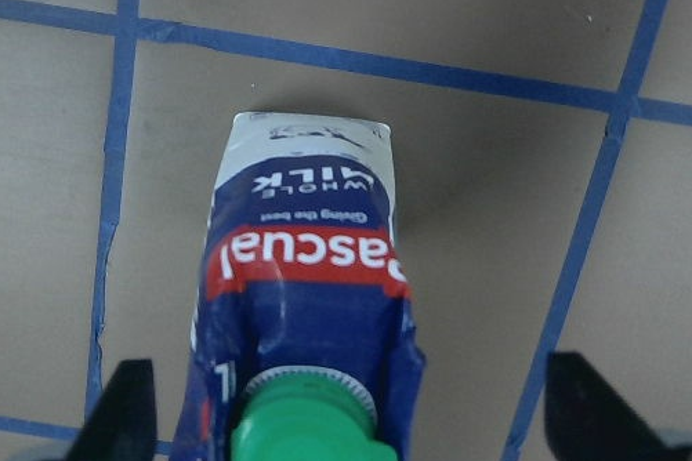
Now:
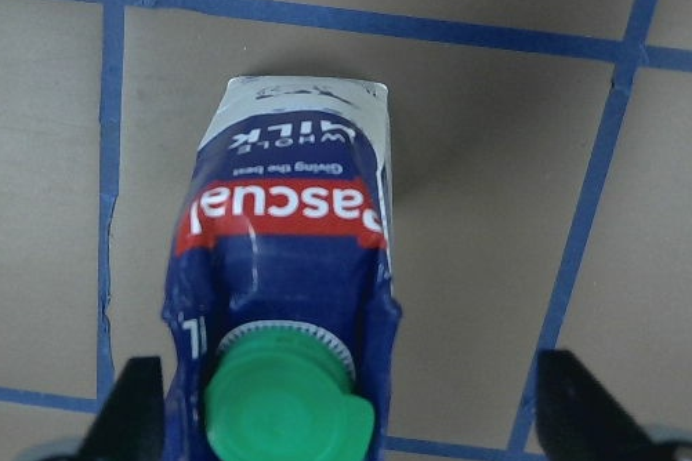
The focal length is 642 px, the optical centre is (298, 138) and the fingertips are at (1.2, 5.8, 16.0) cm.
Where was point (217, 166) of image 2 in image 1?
[240, 208]
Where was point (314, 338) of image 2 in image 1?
[340, 384]
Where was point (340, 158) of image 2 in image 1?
[363, 206]
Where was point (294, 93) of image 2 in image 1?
[308, 134]
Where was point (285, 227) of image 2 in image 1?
[313, 274]
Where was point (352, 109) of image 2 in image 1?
[364, 153]
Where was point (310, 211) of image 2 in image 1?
[337, 259]
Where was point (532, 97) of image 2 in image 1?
[529, 142]
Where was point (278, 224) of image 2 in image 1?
[307, 271]
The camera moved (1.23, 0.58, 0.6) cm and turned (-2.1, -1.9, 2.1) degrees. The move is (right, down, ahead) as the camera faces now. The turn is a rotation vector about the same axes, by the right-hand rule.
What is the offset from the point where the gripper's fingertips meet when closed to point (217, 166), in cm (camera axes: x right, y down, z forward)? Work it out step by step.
In image 1: (240, 208)
Lens distortion: small
Without the rotation = (240, 208) rotated by (2.1, 1.9, -2.1) degrees = (264, 186)
Disparity in x = 264 − 217 = 47 px
Pixels from centre = 264 − 298 = -34 px
Depth = (focal length × move right − pixels from centre × move ahead) / disparity = (642 × 1.23 − (-34) × 0.6) / 47 = (789.66 − (-20.4)) / 47 = 810.06 / 47 = 17.2 cm
Right of the camera = (x − centre x) × depth / focal length = (217 − 298) × 17.2 / 642 = -2.2 cm
Down from the camera = (y − centre y) × depth / focal length = (166 − 138) × 17.2 / 642 = 0.8 cm
From the fingertips = (right, down, depth) − fingertips = (-2.2, 0.8, 17.2) − (1.2, 5.8, 16.0) = (-3.4, -5.0, 1.2) cm
If I closed now, would that point be between the fingertips? no
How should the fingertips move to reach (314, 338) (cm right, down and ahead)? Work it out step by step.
In image 1: (340, 384)
Lens distortion: small
Without the rotation = (340, 384) rotated by (2.1, 1.9, -2.1) degrees = (369, 356)
Disparity in x = 369 − 314 = 55 px
Pixels from centre = 369 − 298 = 71 px
Depth = (focal length × move right − pixels from centre × move ahead) / disparity = (642 × 1.23 − 71 × 0.6) / 55 = (789.66 − 42.6) / 55 = 747.06 / 55 = 13.6 cm
Right of the camera = (x − centre x) × depth / focal length = (314 − 298) × 13.6 / 642 = 0.3 cm
Down from the camera = (y − centre y) × depth / focal length = (338 − 138) × 13.6 / 642 = 4.2 cm
From the fingertips = (right, down, depth) − fingertips = (0.3, 4.2, 13.6) − (1.2, 5.8, 16.0) = (-0.9, -1.6, -2.4) cm
If I closed now, would that point be between the fingertips? maybe
